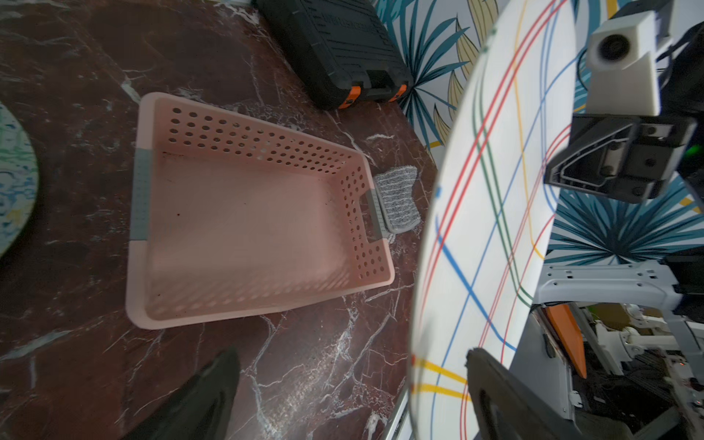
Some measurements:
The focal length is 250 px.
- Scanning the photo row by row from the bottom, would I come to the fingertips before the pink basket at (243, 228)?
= Yes
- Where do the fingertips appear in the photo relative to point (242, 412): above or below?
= Above
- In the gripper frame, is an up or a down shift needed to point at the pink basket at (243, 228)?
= down
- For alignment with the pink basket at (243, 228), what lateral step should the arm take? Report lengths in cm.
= left 14.5
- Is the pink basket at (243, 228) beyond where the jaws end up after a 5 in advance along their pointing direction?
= Yes
